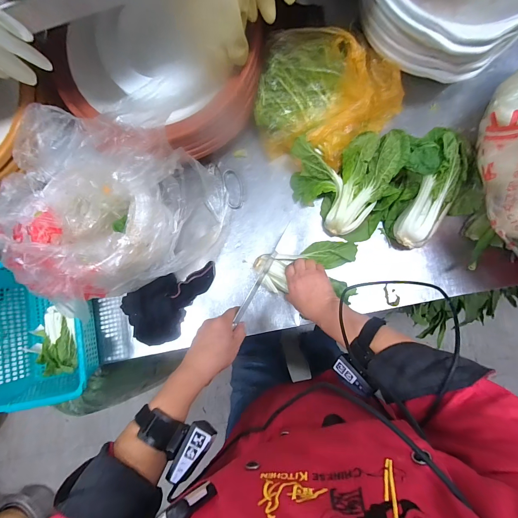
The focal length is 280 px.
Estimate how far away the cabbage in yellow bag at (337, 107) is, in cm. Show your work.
Edge pixels: (255, 99), (403, 99)
Physical size ≈ 28.7 cm
Size in the image = 403 − 255 = 148 px
Depth = focal length × physical size / size in the image = 280 × 28.7 / 148 = 54.3 cm
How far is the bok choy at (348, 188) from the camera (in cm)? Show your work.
Edge pixels: (291, 152), (410, 152)
Physical size ≈ 22.6 cm
Size in the image = 410 − 291 = 119 px
Depth = focal length × physical size / size in the image = 280 × 22.6 / 119 = 53.2 cm
